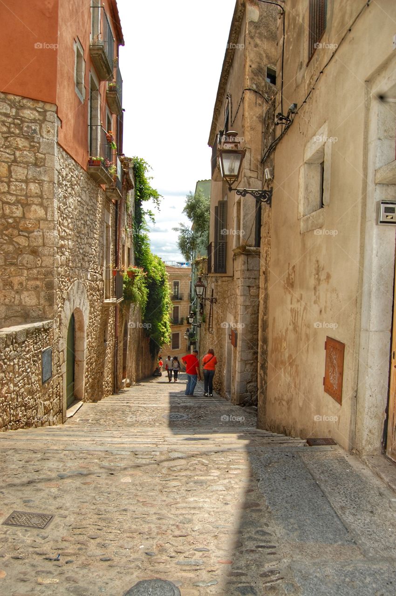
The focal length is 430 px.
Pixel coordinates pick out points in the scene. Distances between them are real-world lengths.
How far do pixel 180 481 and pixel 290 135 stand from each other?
4993mm

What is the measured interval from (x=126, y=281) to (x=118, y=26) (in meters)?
7.85

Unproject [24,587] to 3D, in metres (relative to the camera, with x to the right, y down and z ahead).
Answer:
(-0.86, 1.45, 2.14)

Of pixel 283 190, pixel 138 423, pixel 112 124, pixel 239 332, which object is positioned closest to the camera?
pixel 283 190

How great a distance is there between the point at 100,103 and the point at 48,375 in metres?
7.11

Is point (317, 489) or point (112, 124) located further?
point (112, 124)

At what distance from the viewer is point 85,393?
9180mm

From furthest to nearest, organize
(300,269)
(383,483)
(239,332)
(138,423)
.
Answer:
(239,332) → (138,423) → (300,269) → (383,483)

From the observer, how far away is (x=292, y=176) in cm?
604

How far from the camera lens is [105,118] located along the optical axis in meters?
11.2

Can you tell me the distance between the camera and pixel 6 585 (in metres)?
2.15

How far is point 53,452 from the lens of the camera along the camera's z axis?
386cm

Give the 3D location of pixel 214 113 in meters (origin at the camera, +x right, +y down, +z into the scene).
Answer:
(0.61, -6.99, 16.23)

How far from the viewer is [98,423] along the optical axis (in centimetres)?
745

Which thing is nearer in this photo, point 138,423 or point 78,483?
point 78,483

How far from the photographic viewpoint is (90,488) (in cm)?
317

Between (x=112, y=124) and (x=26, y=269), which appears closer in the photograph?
(x=26, y=269)

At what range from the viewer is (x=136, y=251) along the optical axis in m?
18.8

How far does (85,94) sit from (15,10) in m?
2.39

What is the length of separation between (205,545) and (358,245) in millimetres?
2534

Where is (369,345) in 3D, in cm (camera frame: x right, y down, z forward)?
(137, 38, 343)

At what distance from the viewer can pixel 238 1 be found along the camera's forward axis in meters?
10.1

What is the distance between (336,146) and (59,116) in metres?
4.43
